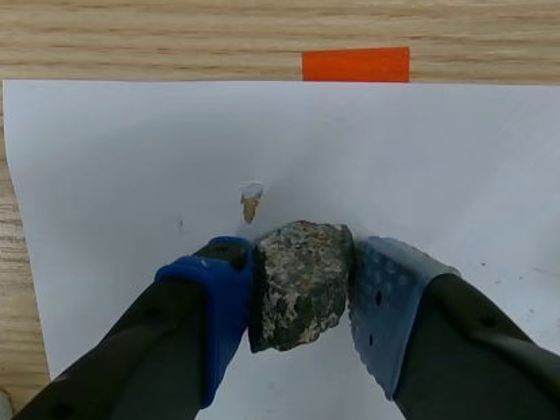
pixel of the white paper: (509, 174)
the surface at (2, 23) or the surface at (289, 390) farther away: The surface at (289, 390).
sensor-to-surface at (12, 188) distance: 11 centimeters.
